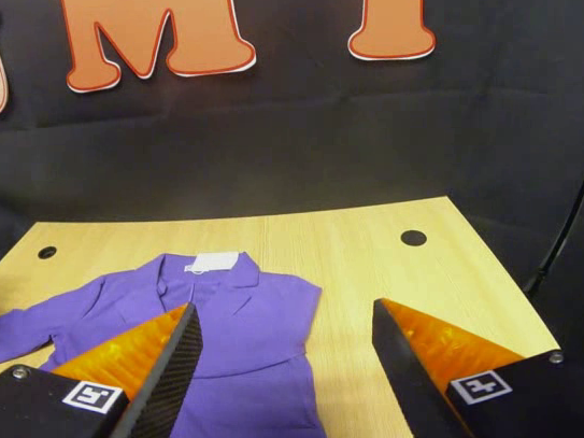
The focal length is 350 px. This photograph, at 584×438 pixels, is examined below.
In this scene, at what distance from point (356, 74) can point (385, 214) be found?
369 millimetres

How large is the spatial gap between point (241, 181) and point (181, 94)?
24.4 cm

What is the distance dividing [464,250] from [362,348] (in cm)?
31.8

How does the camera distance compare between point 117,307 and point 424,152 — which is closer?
point 117,307

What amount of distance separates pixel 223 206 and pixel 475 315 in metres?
0.572

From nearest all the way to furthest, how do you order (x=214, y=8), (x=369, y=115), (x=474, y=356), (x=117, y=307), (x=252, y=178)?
(x=474, y=356) < (x=214, y=8) < (x=117, y=307) < (x=369, y=115) < (x=252, y=178)

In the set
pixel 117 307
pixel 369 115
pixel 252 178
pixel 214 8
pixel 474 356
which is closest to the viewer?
pixel 474 356

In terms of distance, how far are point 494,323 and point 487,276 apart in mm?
124

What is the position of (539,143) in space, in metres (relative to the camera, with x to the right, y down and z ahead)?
(0.562, -0.162, 0.619)

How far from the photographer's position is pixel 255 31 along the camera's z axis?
470mm

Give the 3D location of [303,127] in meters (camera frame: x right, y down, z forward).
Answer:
(0.023, -0.191, 0.620)

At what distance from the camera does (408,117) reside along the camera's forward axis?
0.611 metres

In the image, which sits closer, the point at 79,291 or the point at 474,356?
the point at 474,356

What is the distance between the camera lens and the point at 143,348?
11.3cm

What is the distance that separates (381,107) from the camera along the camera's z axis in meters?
0.592

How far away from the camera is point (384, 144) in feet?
2.167

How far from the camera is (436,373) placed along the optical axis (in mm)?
94

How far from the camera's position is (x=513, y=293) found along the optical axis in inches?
19.80

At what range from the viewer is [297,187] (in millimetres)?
736

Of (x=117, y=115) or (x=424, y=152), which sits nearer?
(x=117, y=115)

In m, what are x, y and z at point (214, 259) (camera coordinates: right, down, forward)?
(-0.148, 0.093, 0.659)

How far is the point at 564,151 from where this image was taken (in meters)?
0.615

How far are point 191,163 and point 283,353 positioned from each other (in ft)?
1.464
